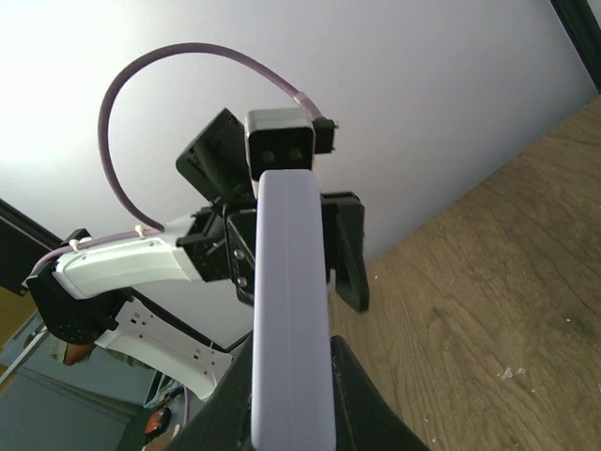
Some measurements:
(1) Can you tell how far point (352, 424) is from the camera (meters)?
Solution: around 0.06 metres
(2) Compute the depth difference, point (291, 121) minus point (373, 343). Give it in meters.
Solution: around -0.38 metres
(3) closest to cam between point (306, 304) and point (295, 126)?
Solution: point (306, 304)
